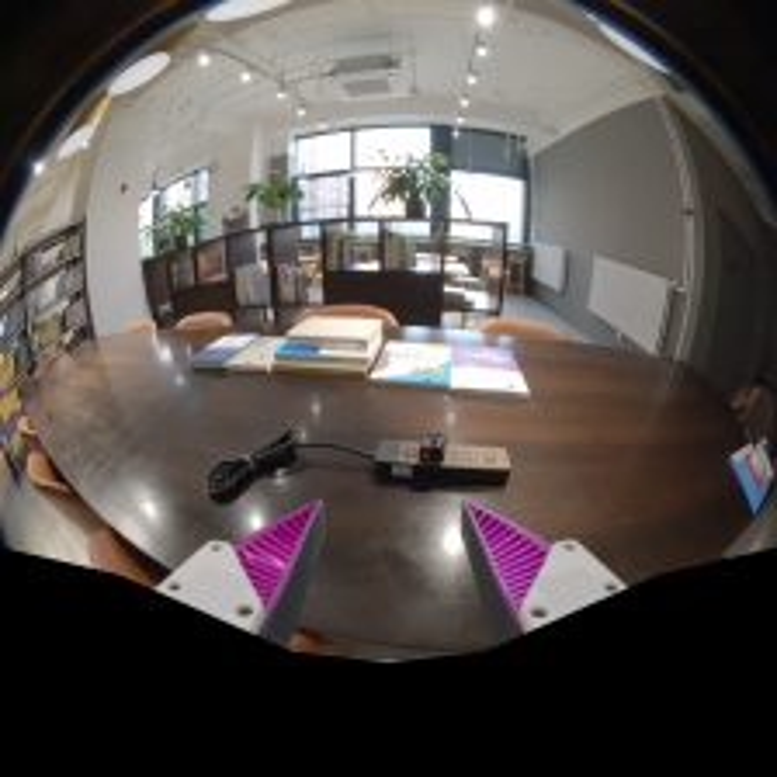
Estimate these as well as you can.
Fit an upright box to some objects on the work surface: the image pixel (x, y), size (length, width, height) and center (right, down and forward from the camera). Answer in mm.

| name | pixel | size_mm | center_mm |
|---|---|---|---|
| power strip | [397, 459] | [214, 54, 36] | [86, 122, 470] |

